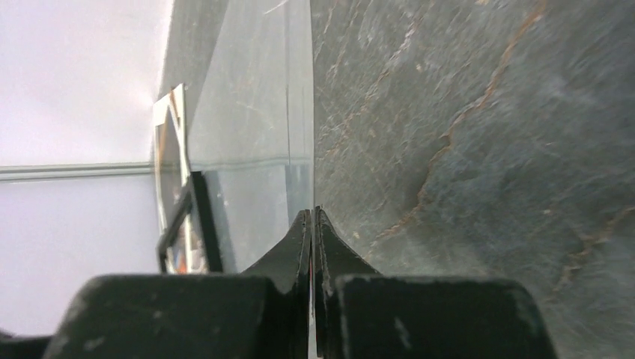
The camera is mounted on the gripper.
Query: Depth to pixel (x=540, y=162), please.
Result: Approximately 104mm
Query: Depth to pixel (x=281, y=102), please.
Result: Approximately 245mm
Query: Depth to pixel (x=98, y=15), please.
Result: Approximately 527mm
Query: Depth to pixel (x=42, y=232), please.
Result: Approximately 758mm
